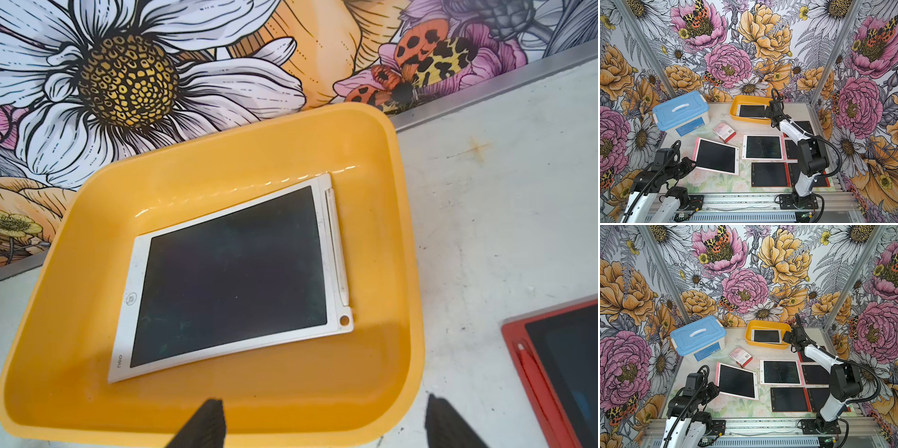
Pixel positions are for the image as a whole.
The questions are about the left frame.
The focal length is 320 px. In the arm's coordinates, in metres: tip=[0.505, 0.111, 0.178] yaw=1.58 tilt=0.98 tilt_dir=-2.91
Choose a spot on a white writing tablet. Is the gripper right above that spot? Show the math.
White writing tablet: at (234, 279)
Where the gripper would land: (382, 410)
Error right in the image ≈ -0.148 m
Error up in the image ≈ 0.107 m
Image right, in the arm's axes = (cos(yaw), sin(yaw)) = (cos(1.58), sin(1.58)) = (-0.009, 1.000)
Image up, in the arm's axes = (-sin(yaw), cos(yaw)) = (-1.000, -0.009)
Move = error right × image right + error up × image up = -0.148 × (-0.009, 1.000) + 0.107 × (-1.000, -0.009) = (-0.106, -0.149) m
New position = tip + move = (0.505, 0.111) + (-0.106, -0.149) = (0.399, -0.038) m
Length of the move = √((-0.106)² + (-0.149)²) = 0.183 m
Lined up (within 0.02 m)? 0.183 ≥ 0.02, so no
